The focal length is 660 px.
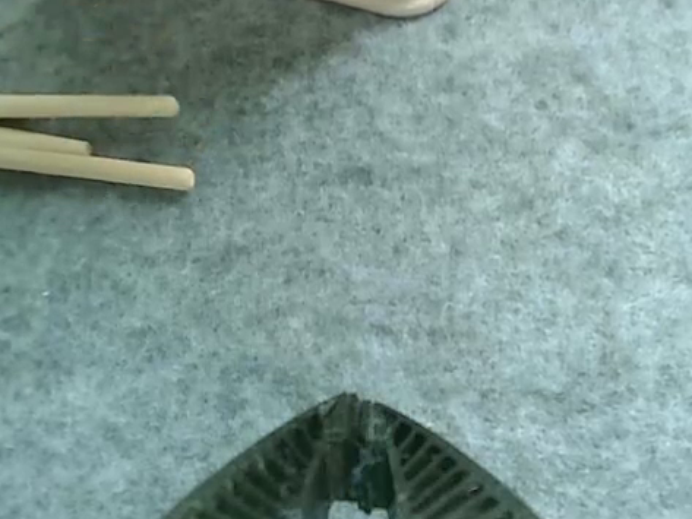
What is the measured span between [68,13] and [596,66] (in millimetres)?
147

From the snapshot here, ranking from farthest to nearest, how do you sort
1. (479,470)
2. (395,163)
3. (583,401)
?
1. (395,163)
2. (583,401)
3. (479,470)

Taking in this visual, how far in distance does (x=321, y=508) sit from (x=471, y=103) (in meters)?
0.117

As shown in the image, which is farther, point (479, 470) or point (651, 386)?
point (651, 386)

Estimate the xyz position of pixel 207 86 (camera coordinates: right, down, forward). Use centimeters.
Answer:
(-3.7, -4.6, 18.3)

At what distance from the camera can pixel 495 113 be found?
0.581 feet

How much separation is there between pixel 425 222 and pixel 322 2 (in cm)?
7.3

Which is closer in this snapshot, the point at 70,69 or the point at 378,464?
the point at 378,464

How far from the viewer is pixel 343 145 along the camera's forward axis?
17.5cm

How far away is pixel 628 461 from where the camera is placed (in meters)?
0.144

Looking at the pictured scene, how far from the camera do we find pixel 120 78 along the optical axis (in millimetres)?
185

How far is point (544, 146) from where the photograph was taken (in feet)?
0.568

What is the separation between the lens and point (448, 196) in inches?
6.65

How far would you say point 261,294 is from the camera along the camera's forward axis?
0.531ft

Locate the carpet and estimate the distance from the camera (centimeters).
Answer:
[621,228], 16.4 centimeters

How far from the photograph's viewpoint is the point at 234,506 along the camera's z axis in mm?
96

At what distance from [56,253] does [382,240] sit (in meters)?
0.079

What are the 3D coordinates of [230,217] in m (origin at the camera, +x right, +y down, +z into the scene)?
(-0.029, -0.011, 0.169)
